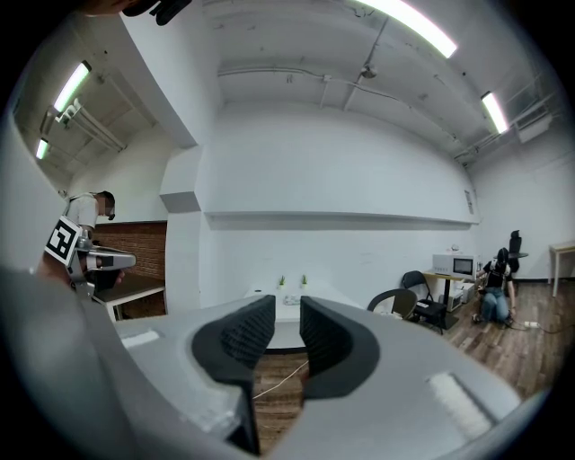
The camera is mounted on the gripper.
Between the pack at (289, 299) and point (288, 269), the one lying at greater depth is point (288, 269).
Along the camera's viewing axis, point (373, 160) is 1.41 m out.
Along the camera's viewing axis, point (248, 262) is 1.29 m out.
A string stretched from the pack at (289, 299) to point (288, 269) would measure 0.42 m.
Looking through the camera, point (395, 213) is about 1.32 m away.
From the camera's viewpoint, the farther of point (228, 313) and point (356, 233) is point (356, 233).
